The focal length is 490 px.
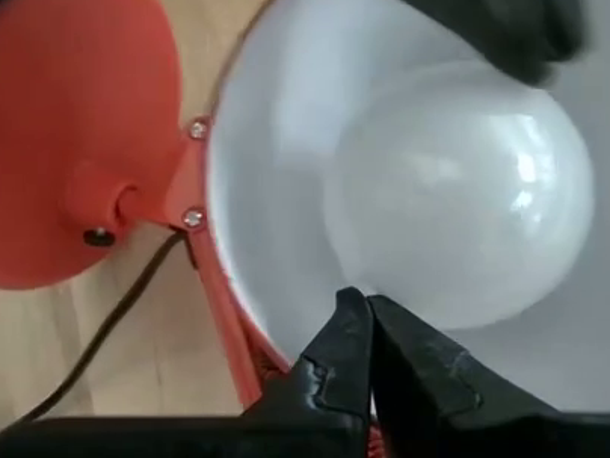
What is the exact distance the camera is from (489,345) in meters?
0.130

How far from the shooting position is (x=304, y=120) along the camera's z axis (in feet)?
0.454

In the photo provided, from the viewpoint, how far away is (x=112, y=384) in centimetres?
24.4

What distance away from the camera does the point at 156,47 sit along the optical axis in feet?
0.734

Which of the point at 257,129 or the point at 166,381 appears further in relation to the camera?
the point at 166,381

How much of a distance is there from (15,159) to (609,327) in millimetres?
199

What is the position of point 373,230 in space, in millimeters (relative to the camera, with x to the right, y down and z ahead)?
(20, 0, 139)

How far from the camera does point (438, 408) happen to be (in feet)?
0.195

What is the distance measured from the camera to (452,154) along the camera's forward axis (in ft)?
0.450

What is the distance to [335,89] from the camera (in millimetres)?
139

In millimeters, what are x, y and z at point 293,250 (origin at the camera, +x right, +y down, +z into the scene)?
(-3, 6, 135)

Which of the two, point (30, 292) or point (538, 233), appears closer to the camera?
point (538, 233)

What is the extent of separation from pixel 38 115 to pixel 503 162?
163mm

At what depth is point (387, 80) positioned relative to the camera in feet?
0.468

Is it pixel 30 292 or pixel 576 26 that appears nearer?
pixel 576 26

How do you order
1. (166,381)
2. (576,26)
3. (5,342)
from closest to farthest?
(576,26), (166,381), (5,342)

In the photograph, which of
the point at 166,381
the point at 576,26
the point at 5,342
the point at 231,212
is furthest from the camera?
the point at 5,342

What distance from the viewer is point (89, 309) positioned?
26.2cm

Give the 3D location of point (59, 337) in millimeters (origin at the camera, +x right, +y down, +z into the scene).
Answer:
(-129, 57, 260)

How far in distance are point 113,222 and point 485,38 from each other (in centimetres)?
16.3

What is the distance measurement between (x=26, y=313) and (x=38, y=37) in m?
0.161

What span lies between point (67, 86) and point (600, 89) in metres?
0.183

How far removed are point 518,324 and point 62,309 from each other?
0.232m
